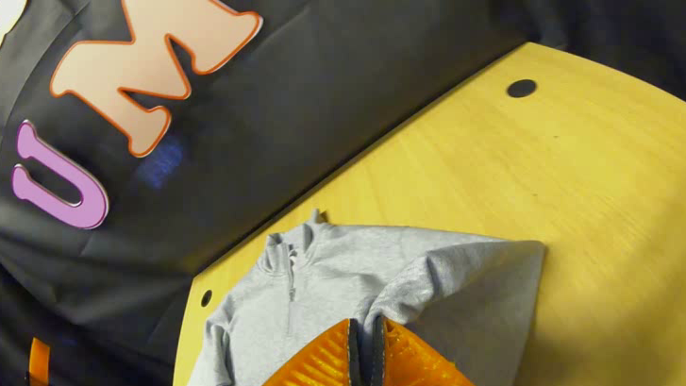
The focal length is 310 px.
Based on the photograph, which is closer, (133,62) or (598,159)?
(598,159)

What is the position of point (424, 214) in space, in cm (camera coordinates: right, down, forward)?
(11.3, 3.4, 41.1)

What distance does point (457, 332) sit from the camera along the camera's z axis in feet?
0.543

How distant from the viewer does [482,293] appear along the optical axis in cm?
18.6

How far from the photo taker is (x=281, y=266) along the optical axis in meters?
0.520

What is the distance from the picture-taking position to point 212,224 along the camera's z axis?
0.678 m

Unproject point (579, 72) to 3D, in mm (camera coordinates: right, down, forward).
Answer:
(401, -240, 361)

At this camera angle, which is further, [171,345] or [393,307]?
[171,345]

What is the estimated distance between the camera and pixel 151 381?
77.4cm

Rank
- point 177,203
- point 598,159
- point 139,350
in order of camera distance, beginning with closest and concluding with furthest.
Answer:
point 598,159 < point 177,203 < point 139,350

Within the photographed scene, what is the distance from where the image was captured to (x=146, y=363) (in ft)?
2.554

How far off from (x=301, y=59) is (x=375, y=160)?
26.0 cm

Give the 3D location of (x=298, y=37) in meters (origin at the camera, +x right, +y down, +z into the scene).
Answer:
(-0.082, -0.306, 0.459)

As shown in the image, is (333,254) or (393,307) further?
(333,254)

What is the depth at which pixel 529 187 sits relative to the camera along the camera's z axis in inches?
12.56

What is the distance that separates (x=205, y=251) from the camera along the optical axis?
73.1 cm

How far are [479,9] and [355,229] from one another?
0.526 m

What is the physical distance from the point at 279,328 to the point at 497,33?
0.730 metres

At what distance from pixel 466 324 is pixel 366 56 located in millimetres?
495

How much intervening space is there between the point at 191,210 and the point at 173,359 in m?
0.746

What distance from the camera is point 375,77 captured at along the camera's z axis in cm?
51.8

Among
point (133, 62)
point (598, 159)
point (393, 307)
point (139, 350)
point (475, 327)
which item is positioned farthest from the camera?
point (139, 350)

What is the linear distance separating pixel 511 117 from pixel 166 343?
4.072 feet
